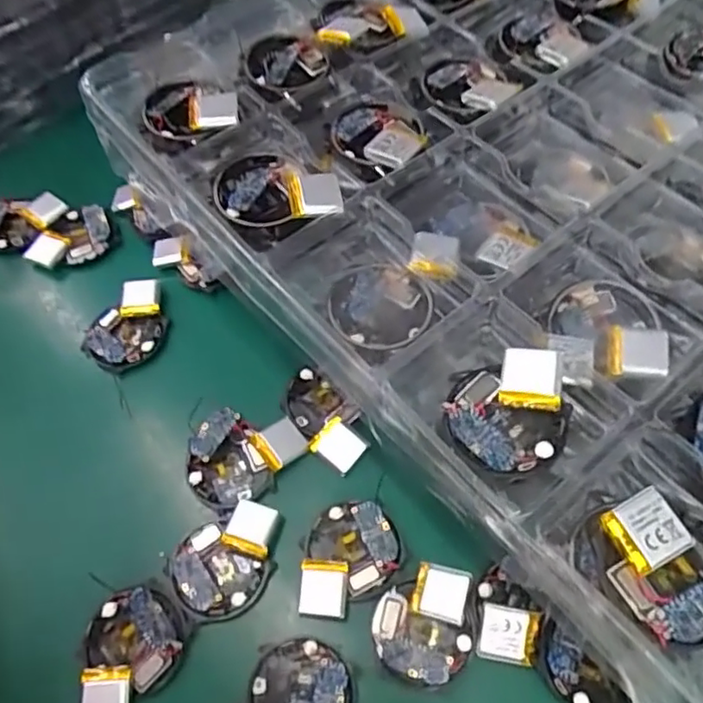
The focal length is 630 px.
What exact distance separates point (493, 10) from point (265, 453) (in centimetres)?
28.5

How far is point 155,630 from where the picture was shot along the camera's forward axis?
0.862 feet

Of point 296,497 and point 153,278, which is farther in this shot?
point 153,278

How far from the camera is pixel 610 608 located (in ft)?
0.645

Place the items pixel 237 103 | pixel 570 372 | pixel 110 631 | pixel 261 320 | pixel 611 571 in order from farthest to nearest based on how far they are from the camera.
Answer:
pixel 261 320
pixel 237 103
pixel 110 631
pixel 570 372
pixel 611 571

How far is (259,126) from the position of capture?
12.29 inches

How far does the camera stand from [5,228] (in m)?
0.399

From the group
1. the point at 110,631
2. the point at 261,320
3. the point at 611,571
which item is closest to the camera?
the point at 611,571

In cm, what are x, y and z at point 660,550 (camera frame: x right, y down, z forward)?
(9.8, 6.3, 19.7)

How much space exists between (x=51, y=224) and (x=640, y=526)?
36.8 centimetres

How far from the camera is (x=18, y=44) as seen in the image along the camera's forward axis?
39.0cm

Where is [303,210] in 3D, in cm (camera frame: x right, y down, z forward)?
(-2.1, -6.1, 27.1)

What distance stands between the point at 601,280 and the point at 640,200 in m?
0.057

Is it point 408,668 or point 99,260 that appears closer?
point 408,668

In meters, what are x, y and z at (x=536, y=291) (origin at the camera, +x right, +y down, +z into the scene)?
(0.079, -0.026, 0.268)

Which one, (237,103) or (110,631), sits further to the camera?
(237,103)

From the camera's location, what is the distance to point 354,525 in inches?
11.23

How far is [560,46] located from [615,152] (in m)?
0.065

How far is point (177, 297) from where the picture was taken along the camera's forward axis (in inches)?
14.63

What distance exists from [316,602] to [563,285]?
0.172m

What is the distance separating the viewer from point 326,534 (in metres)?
0.287

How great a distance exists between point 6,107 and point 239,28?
189 millimetres

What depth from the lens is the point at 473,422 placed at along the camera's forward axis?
22.6cm
